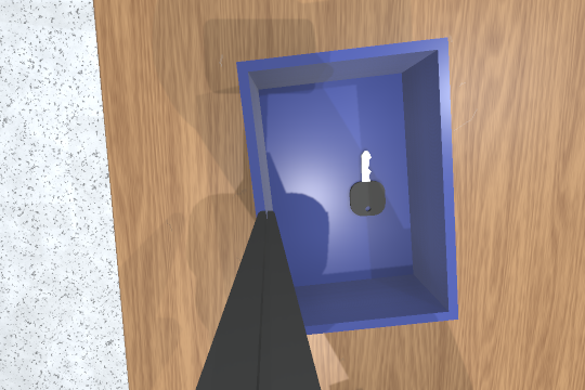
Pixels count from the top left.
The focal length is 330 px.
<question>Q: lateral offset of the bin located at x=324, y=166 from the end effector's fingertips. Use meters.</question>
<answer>right: 0.037</answer>
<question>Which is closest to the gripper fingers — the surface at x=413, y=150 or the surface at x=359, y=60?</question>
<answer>surface at x=359, y=60</answer>
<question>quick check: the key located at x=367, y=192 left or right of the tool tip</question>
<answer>right</answer>
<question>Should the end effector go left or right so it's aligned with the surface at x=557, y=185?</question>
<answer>right</answer>
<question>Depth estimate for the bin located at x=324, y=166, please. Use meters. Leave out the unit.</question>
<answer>0.241</answer>
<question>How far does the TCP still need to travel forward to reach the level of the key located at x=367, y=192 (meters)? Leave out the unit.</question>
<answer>0.081</answer>
